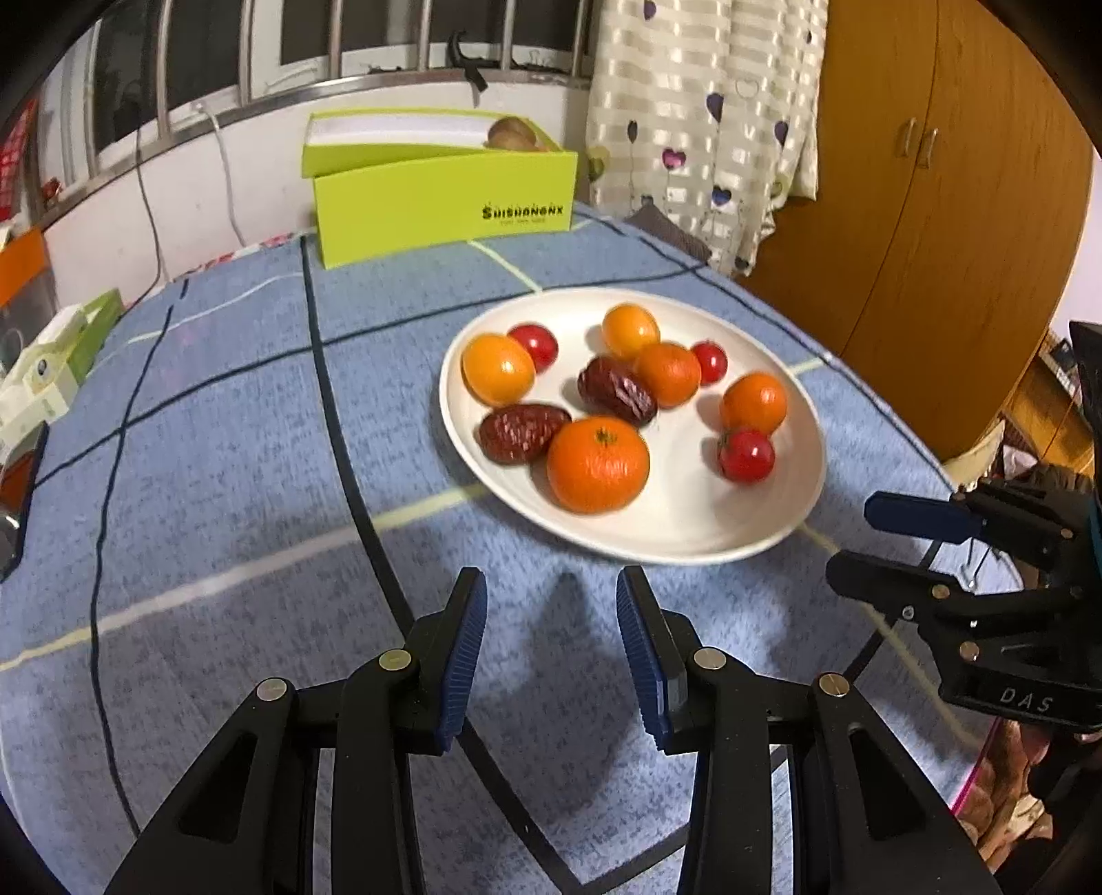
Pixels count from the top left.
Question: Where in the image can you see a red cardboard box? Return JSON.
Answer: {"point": null}

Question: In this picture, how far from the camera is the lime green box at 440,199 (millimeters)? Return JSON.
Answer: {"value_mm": 338}

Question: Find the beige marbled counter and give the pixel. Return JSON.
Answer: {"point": null}

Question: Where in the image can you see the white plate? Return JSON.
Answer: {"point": [688, 542]}

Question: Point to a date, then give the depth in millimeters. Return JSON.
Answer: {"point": [522, 434], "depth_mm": 173}

